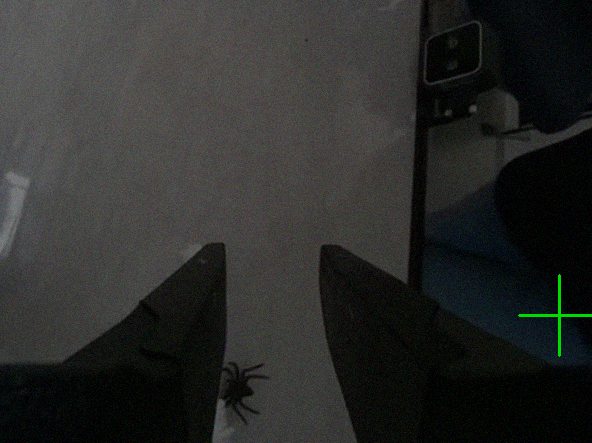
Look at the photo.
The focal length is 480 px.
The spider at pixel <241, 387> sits 0.158m from the gripper's fingertips.
